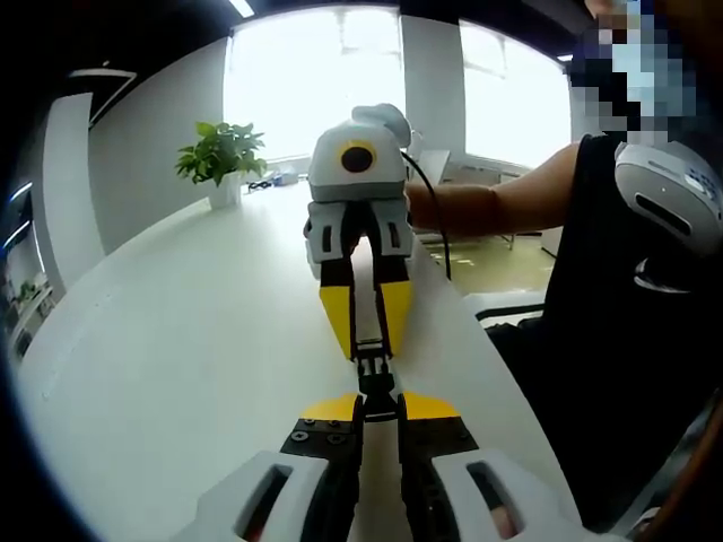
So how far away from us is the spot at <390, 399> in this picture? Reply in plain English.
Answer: The spot at <390, 399> is at a depth of 11.7 cm.
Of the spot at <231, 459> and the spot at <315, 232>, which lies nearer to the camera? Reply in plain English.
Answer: From the camera's viewpoint, the closer of the spot at <231, 459> and the spot at <315, 232> is the spot at <231, 459>.
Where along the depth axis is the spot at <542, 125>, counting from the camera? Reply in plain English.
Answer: The distance from the camera to the spot at <542, 125> comes out to 178.7 cm.
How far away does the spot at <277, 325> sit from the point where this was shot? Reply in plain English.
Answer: From where the picture was taken, the spot at <277, 325> is about 19.9 cm away.
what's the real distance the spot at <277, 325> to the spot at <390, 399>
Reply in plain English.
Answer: As the crow flies, the spot at <277, 325> to the spot at <390, 399> is 12.7 cm.
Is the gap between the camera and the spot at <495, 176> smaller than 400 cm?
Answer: yes
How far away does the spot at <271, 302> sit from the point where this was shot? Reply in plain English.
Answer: Judging by eye, the spot at <271, 302> is 22.9 cm from the camera.
